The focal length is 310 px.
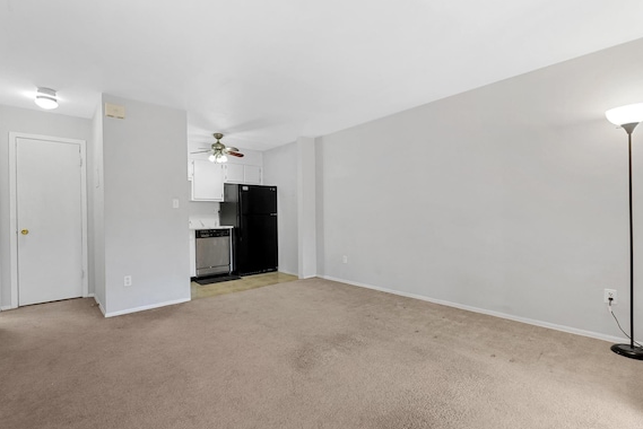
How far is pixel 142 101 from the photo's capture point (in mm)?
3560

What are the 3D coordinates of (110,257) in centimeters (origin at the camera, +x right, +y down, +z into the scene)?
(-231, 47, 333)

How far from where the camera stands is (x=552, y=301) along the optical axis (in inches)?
116

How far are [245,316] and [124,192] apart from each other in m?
1.95

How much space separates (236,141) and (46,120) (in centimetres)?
267

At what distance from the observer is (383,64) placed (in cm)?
286

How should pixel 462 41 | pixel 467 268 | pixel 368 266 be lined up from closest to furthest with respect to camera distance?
pixel 462 41 → pixel 467 268 → pixel 368 266

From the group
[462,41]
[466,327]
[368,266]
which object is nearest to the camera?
[462,41]

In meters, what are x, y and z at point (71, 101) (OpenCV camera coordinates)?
(-2.91, -1.32, 3.54)

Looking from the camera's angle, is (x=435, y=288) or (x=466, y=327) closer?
(x=466, y=327)

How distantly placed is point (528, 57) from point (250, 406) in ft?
11.4

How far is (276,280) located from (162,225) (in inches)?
85.1

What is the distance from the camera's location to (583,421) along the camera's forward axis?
65.1 inches

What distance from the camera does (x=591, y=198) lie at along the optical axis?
275cm

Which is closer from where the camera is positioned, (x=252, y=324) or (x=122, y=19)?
(x=122, y=19)

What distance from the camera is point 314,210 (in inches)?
215

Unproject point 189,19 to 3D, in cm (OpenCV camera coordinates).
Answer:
(-91, -133, 211)

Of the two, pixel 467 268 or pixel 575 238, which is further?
pixel 467 268

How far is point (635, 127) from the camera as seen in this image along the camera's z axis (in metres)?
2.42

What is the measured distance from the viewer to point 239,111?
401 centimetres

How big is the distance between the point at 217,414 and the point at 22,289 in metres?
3.77

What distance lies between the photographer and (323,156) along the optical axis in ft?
17.5

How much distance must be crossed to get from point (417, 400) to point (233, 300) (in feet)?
8.95
